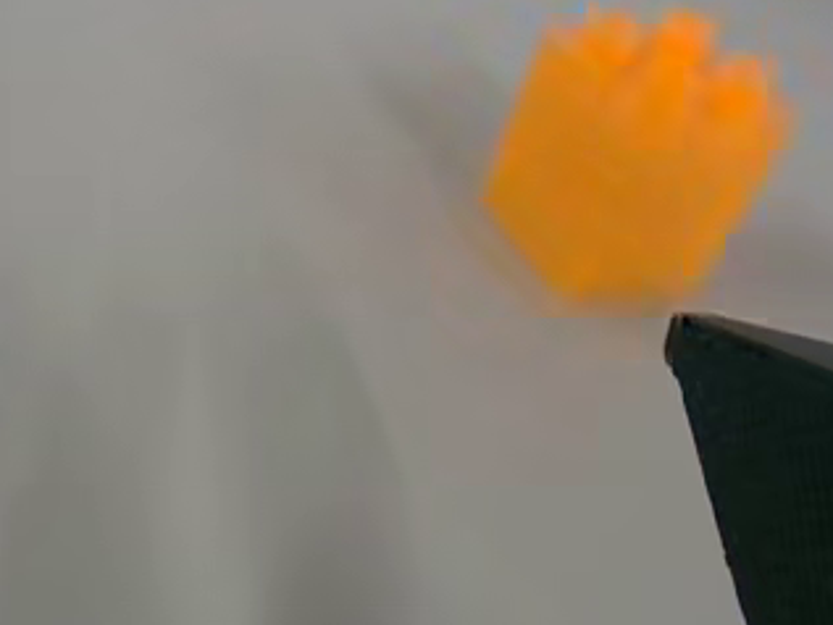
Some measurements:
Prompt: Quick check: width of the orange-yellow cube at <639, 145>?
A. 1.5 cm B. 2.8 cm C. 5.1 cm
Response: C.

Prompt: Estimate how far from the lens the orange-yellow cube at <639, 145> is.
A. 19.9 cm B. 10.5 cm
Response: A.

